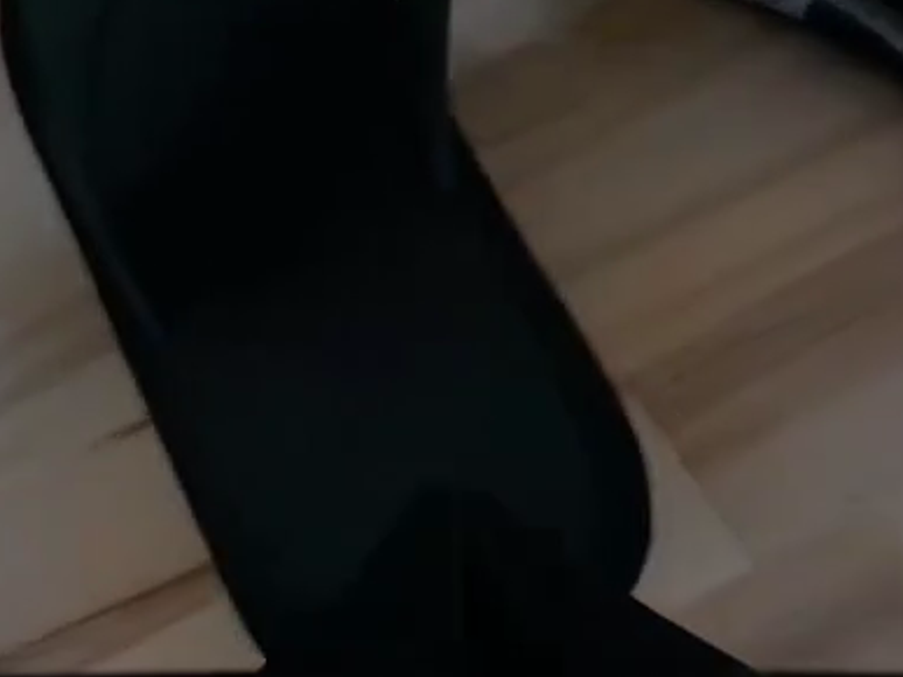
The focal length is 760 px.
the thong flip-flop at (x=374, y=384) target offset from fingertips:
Left by 1.2 centimeters, up by 0.0 centimeters, forward by 6.3 centimeters.
